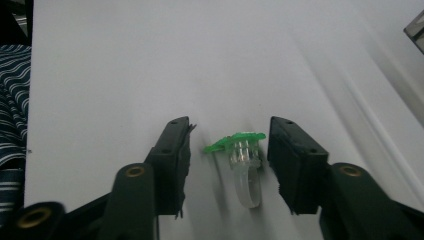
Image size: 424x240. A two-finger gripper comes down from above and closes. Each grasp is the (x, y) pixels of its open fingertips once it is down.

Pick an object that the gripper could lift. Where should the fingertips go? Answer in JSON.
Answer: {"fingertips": [[189, 171], [280, 172]]}

